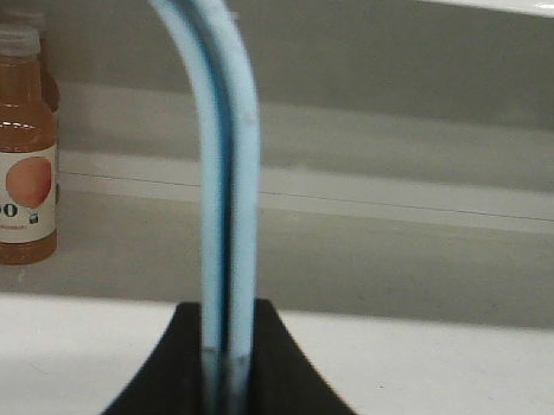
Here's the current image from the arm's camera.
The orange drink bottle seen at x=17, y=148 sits forty-three centimetres from the camera.
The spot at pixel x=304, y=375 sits nine centimetres from the camera.
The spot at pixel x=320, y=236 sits fifty-nine centimetres from the camera.
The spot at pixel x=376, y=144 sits sixty-seven centimetres from the camera.
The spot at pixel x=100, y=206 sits fifty-eight centimetres from the camera.
